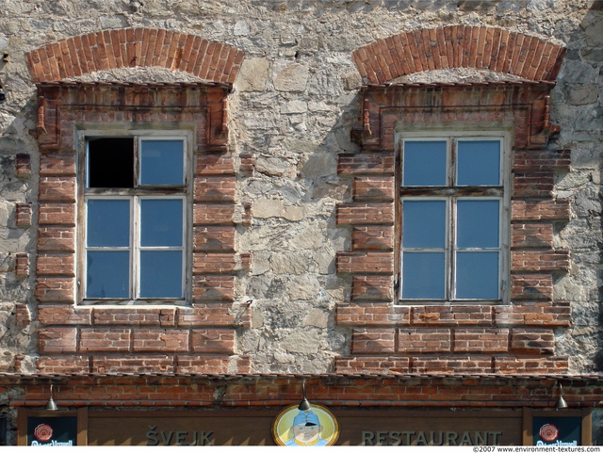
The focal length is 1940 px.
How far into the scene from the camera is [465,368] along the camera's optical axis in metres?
17.2

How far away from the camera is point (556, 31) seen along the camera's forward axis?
58.3 feet

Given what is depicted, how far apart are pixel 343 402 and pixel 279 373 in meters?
0.62

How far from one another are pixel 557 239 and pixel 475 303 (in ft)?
3.06

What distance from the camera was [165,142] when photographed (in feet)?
58.7

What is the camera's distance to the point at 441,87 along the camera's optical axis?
17.4 m

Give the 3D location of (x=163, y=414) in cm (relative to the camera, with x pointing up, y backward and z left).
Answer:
(-167, -1719, 122)

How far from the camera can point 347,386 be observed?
56.2ft

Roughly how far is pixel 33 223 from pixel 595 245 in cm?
506

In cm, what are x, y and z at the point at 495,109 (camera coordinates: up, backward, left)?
(105, -1754, -175)

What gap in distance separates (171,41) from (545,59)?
3.42 metres

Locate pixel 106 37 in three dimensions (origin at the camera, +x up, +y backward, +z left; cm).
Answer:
(174, -1787, 179)

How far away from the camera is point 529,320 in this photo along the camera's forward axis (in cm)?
1719

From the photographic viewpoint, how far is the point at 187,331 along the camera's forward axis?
681 inches

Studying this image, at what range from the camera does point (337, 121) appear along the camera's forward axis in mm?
17747

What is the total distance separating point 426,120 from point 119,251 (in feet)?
9.98

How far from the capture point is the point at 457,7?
1790 cm

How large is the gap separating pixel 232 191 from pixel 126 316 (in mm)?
1477
